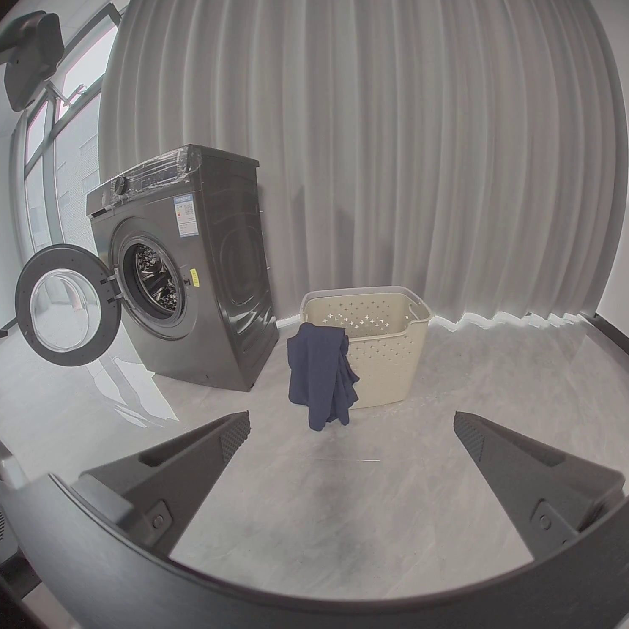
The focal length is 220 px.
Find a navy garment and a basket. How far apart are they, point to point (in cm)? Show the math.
Navy garment: pixel (321, 379), depth ≈ 56.0 cm
Basket: pixel (386, 321), depth ≈ 84.6 cm
Offset across the image ≈ 25.8 cm
Depth offset = 84.6 - 56.0 = 28.6 cm
Distance = sqrt(offset across the image^2 + depth offset^2) = sqrt(25.8^2 + 28.6^2) = 38.5 cm
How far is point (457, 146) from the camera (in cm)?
79.5
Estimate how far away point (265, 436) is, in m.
0.618
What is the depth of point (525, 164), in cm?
75.4
